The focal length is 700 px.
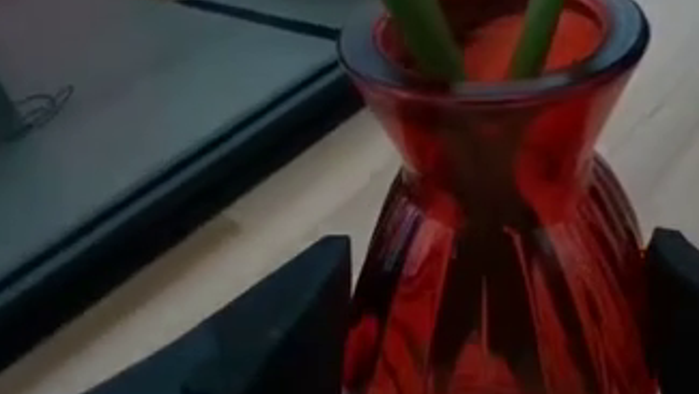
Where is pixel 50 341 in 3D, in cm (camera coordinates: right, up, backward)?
(-9.2, -4.5, -23.5)

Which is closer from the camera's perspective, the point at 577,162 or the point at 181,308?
the point at 577,162

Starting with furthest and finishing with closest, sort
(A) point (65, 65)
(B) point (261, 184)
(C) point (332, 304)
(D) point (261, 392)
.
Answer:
(A) point (65, 65) > (B) point (261, 184) > (C) point (332, 304) > (D) point (261, 392)

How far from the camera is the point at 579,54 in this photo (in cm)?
8.6

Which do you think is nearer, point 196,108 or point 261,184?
point 261,184

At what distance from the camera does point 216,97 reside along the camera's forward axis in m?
2.197

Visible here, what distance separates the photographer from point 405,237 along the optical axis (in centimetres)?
9.1

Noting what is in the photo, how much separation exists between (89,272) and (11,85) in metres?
2.774

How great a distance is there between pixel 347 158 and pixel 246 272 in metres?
0.062

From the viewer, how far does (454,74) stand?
0.259 feet

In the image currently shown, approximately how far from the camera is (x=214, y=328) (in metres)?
0.077

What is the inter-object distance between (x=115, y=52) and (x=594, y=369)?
2.857m

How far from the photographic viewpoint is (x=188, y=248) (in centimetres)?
25.3

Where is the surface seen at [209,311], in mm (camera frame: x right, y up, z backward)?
(-42, -35, -225)

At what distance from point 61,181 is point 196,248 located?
6.327ft

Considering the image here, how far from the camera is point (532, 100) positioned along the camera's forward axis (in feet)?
0.239

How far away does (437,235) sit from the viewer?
3.43 inches
